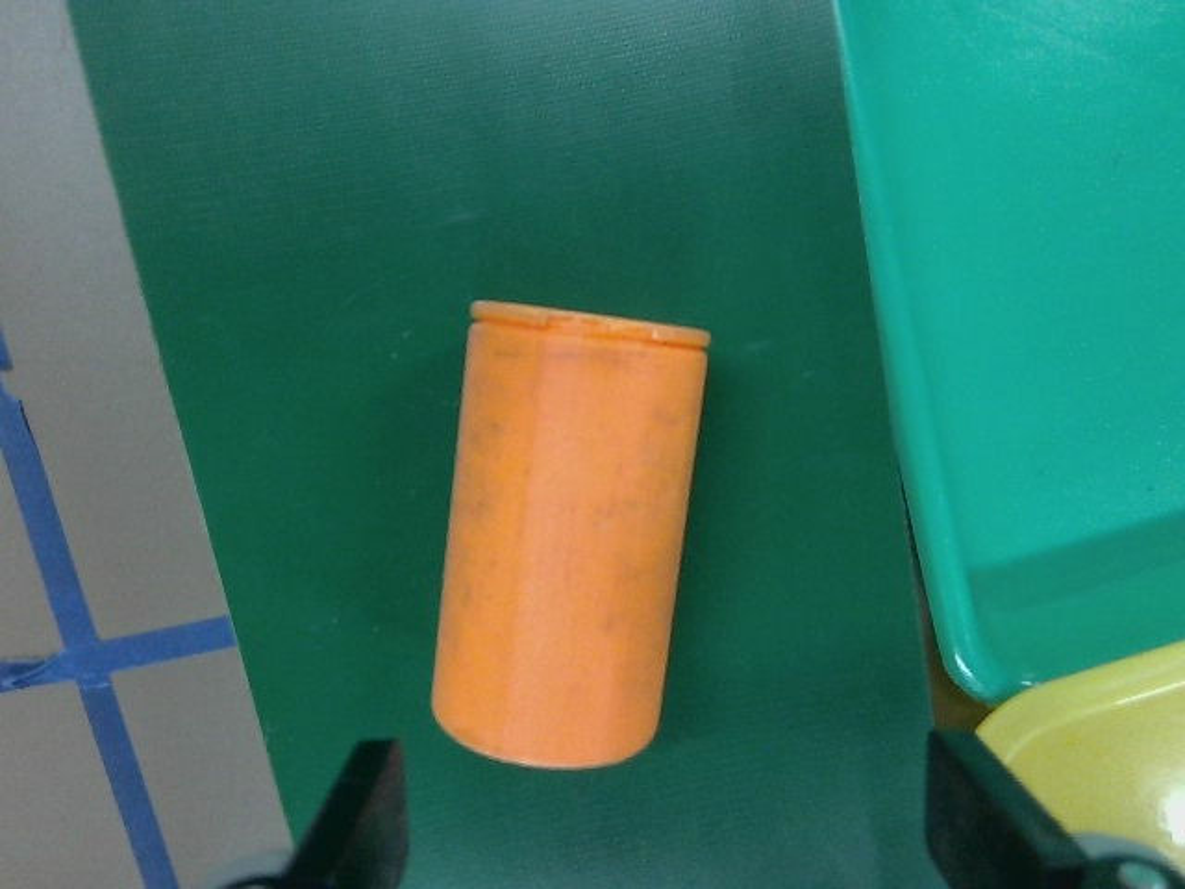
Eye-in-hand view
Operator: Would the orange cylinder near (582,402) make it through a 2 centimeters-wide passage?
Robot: No.
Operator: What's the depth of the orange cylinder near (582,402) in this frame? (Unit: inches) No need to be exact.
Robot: 6 inches.
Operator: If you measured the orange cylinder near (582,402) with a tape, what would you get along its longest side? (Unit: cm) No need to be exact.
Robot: 8 centimeters.
